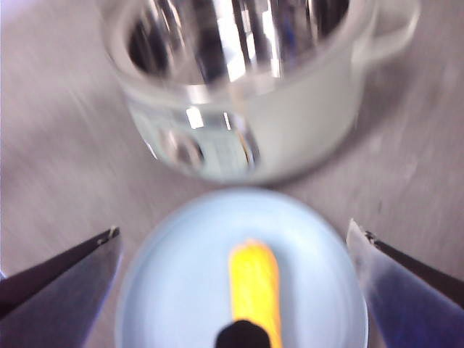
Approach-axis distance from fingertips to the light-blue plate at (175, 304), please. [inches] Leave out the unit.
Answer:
4.5
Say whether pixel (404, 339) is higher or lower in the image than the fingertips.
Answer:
lower
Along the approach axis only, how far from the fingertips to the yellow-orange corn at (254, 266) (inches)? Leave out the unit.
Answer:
3.9
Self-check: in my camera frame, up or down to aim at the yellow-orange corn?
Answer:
down
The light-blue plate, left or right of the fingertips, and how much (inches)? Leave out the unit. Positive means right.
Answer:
-2.2
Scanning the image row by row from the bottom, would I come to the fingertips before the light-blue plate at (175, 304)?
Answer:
no
